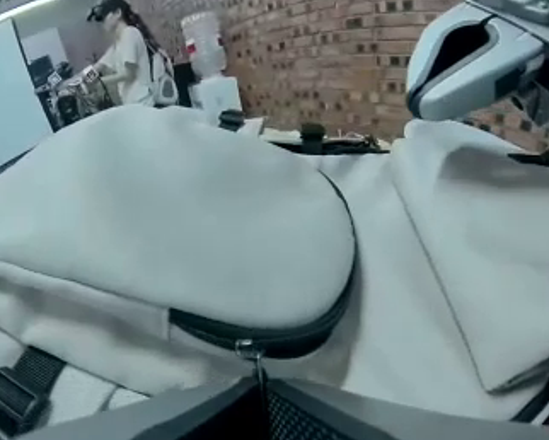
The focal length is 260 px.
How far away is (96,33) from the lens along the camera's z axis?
120.14 inches

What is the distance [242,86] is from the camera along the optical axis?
1860mm

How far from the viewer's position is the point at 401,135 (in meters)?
1.23

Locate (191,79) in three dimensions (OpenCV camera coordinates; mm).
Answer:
(-671, -1198, 1991)

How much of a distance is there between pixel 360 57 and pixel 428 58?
127.1 cm

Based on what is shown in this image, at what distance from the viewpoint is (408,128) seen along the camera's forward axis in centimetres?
78.0

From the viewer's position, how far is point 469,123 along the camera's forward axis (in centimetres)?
96.9

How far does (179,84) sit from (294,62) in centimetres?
108.3

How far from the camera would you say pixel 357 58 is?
3.928 feet

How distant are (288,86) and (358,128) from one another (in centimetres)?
54.1

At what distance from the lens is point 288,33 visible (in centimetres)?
137.1

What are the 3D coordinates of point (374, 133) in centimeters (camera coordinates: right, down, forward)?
(54.0, -47.2, 134.7)

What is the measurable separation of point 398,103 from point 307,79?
0.56m

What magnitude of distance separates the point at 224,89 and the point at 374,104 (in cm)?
103.0

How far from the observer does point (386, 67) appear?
1120 mm

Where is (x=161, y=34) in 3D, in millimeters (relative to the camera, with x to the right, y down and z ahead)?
(-1090, -1898, 2196)

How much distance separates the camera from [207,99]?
1702 millimetres
